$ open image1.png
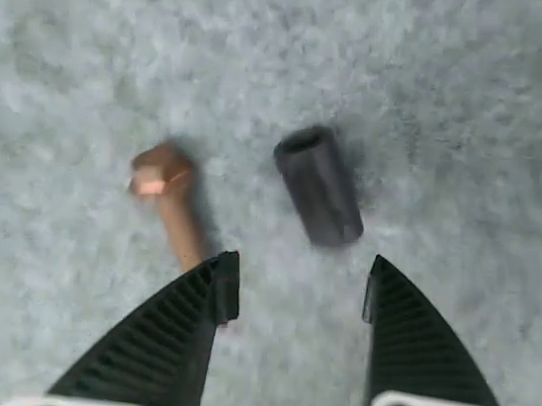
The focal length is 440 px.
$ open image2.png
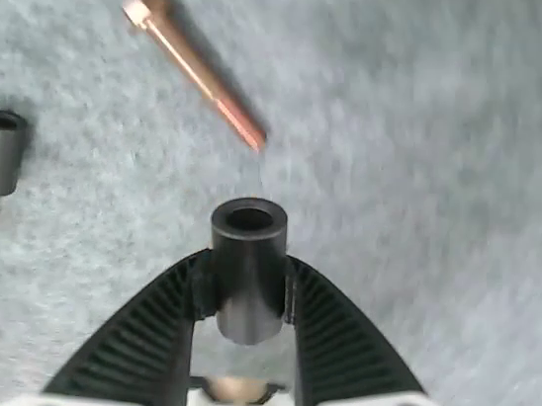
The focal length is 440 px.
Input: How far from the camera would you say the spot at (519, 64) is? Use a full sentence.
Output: In camera coordinates, the spot at (519, 64) has a depth of 17.5 centimetres.
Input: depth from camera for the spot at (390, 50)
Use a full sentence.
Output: The depth of the spot at (390, 50) is 17.4 centimetres.
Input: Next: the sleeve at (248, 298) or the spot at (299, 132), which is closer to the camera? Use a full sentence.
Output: Looking at the sleeve at (248, 298) and the spot at (299, 132), the camera sits closer to the sleeve at (248, 298).
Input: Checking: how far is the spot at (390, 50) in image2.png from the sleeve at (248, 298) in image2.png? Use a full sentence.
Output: The distance separating the spot at (390, 50) in image2.png and the sleeve at (248, 298) in image2.png is roughly 11.4 centimetres.
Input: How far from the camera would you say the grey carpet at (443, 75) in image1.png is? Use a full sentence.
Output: The estimated depth of the grey carpet at (443, 75) in image1.png from the camera is 12.5 centimetres.
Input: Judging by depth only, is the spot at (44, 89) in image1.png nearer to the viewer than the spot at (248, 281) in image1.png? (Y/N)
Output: Y
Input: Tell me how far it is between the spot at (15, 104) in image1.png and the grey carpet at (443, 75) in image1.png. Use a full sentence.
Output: The distance from the spot at (15, 104) in image1.png to the grey carpet at (443, 75) in image1.png is 12.7 centimetres.
